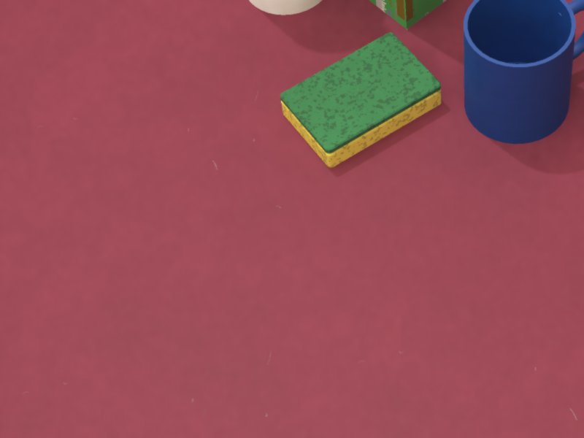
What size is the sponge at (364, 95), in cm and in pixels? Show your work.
Actual size ~ 11.1 cm
Opposite edges: (300, 134), (421, 63)
Size in the image = sqrt((421 - 300)**2 + (134 - 63)**2) = 140 px
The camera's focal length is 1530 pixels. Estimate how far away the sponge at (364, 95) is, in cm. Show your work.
Distance from the camera = focal length * actual size / size in the image = 1530 * 11.1 / 140 = 121.3 cm
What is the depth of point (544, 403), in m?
1.055
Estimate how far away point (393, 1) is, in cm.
124.3
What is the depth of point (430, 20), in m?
1.260
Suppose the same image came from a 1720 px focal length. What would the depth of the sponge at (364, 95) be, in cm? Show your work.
Distance from the camera = focal length * actual size / size in the image = 1720 * 11.1 / 140 = 136.4 cm
